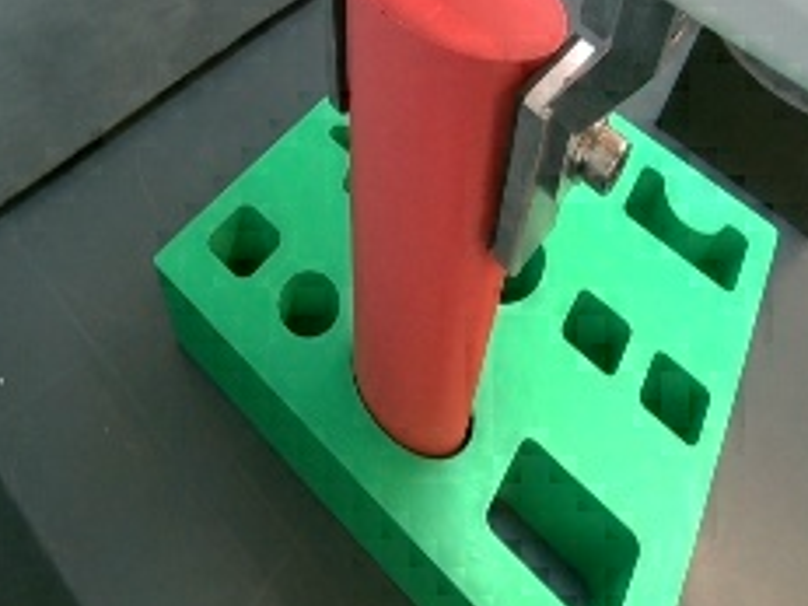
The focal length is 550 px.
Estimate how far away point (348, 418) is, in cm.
21.7
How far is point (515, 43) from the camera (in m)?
0.112
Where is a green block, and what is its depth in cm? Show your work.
Pixel: (554, 551)
Opposite edges: (346, 527), (715, 190)
Span in the image = sqrt((715 - 346)**2 + (527 - 190)**2) = 500 px
Actual span ~ 24.2 cm
Distance = focal length * actual span / span in the image = 550 * 24.2 / 500 = 26.6 cm
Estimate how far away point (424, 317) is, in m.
0.157
